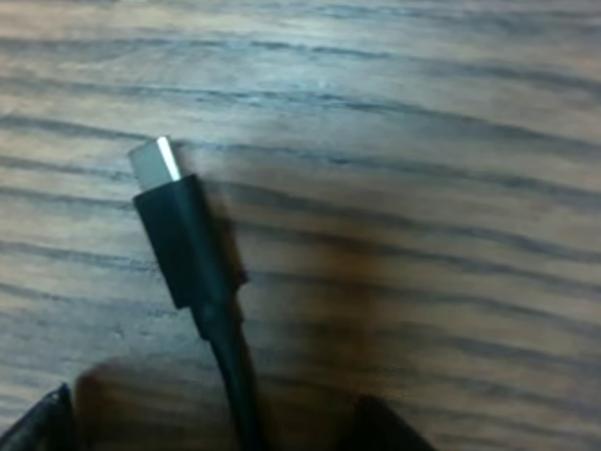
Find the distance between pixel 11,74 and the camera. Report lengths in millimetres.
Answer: 96 mm.
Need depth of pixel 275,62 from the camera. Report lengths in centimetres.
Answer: 9.8 cm.
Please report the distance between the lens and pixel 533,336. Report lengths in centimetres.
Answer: 10.2 cm.
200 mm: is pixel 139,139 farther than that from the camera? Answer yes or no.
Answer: No.
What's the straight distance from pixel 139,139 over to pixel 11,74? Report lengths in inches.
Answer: 1.0 in.
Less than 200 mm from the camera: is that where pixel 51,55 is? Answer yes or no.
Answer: Yes.
